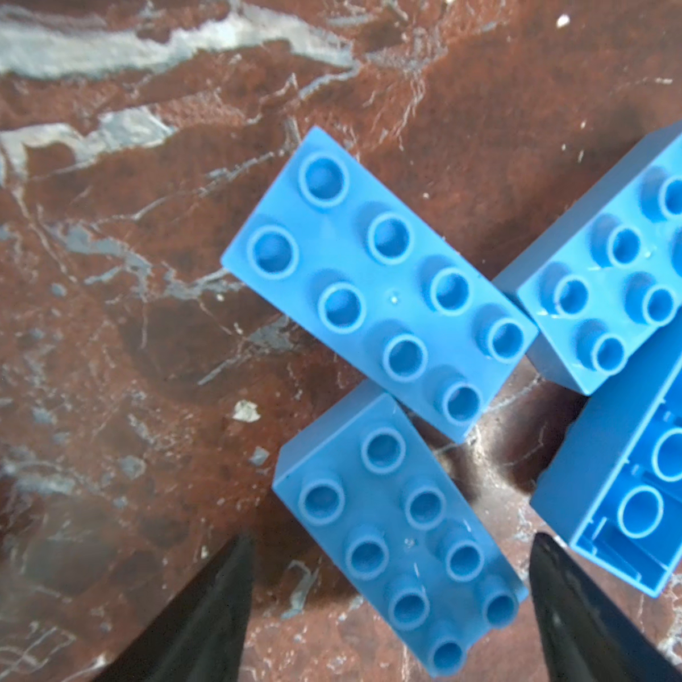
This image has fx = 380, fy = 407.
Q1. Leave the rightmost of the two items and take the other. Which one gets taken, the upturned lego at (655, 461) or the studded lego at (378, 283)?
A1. the studded lego

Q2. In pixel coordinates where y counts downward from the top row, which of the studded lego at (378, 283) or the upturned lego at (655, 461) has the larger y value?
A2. the upturned lego

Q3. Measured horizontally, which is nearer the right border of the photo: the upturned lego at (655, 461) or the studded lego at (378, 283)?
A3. the upturned lego

